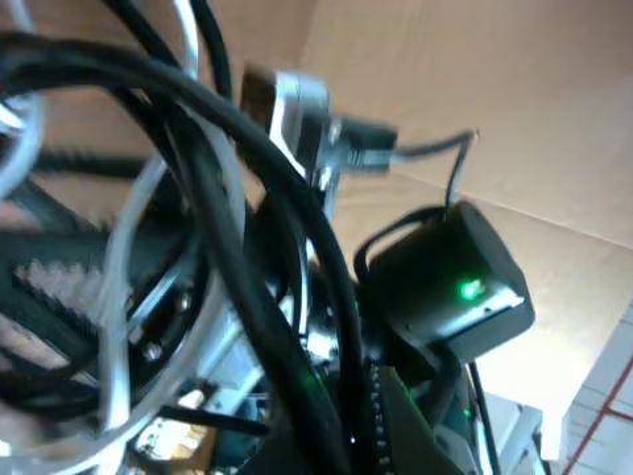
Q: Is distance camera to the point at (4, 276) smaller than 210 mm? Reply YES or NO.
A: YES
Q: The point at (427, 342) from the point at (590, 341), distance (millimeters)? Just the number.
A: 852
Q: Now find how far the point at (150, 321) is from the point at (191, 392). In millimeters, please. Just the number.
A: 33
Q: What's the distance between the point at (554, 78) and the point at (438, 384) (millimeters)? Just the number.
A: 742
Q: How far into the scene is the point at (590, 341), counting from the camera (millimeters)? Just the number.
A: 858
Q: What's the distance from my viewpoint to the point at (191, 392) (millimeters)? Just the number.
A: 160
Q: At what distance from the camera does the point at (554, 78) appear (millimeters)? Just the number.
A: 737
